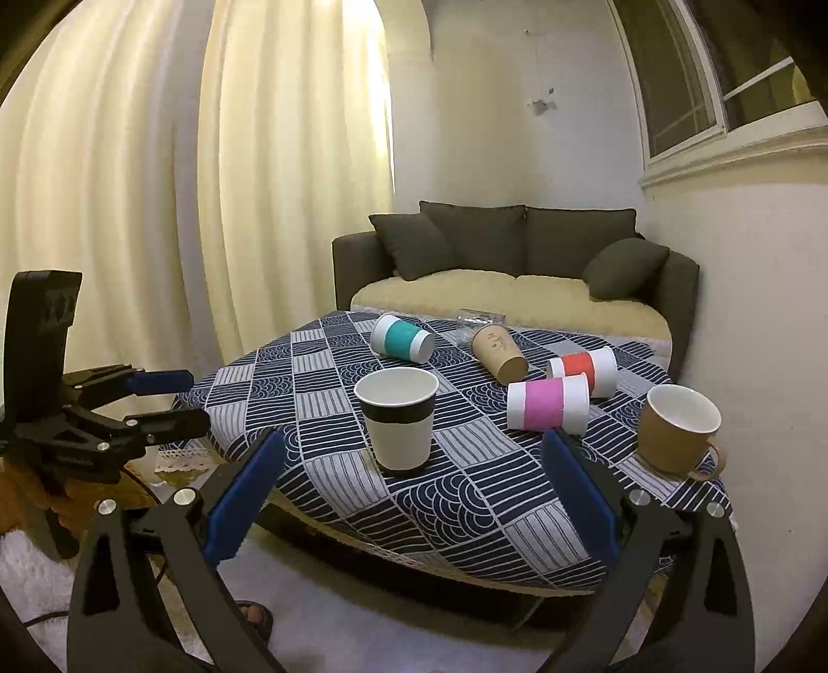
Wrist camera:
Which way should the tan mug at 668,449 be pushed to move it toward the middle of the photo, left or right? Answer: left
To set a cup down as far from the tan mug as possible, which side of the image should it go on, left or right? Answer: left
If the tan mug gets picked up only if it is not closer to the camera than the teal-banded cup at 395,337, does the tan mug get picked up? Answer: no
